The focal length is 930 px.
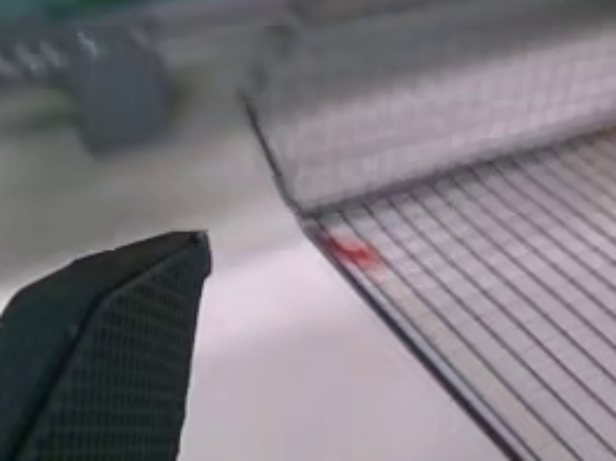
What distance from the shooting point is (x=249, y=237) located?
0.412 m

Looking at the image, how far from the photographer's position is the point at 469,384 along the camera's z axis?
33.6 centimetres

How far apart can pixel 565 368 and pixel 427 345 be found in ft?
0.174

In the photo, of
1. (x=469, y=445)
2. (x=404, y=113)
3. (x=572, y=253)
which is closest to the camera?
(x=469, y=445)

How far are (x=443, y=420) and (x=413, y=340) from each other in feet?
0.138

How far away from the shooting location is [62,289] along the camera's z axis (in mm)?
81

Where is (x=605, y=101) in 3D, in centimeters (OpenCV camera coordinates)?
(17.1, -7.5, 51.6)

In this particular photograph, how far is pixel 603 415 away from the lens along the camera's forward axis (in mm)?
322

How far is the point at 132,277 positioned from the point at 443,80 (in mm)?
469

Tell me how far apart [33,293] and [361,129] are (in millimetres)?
414

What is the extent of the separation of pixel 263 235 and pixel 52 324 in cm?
33.8

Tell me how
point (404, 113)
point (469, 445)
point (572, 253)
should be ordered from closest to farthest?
point (469, 445)
point (572, 253)
point (404, 113)

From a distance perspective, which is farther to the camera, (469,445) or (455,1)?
(455,1)

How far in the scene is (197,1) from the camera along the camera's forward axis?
0.463 metres

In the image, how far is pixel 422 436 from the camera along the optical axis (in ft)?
1.037

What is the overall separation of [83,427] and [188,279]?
2.8cm

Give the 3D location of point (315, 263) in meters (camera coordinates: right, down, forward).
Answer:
(0.004, 0.014, 0.396)

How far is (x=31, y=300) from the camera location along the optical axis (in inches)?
3.14

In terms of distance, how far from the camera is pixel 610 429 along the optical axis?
31.6 centimetres

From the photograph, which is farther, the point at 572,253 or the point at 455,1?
the point at 455,1

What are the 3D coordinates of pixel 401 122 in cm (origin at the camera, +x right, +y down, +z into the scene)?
(5.1, -5.8, 49.5)

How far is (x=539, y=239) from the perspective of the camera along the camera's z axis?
40.8cm
